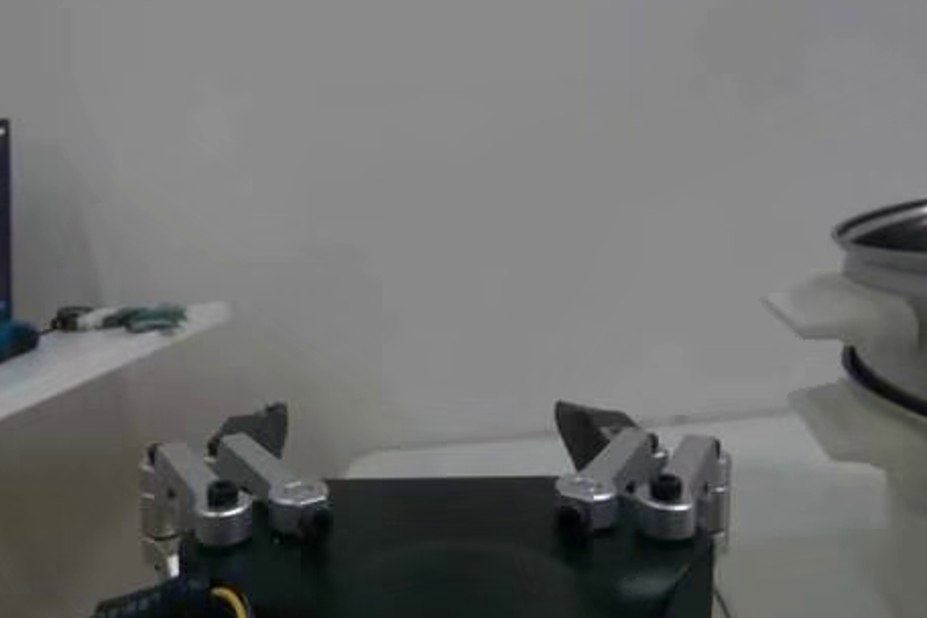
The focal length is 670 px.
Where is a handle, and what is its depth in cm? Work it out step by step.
Pixel: (826, 307)
Edge pixels: (765, 297), (916, 320)
Apparent size = √((916 − 765)² + (320 − 297)²) = 153 px
True size ≈ 7.2 cm
Distance from the camera = focal length × true size ÷ apparent size = 670 × 7.2 ÷ 153 = 31.5 cm
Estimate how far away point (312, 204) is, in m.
0.73
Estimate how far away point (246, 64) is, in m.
0.73
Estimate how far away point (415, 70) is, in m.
0.69
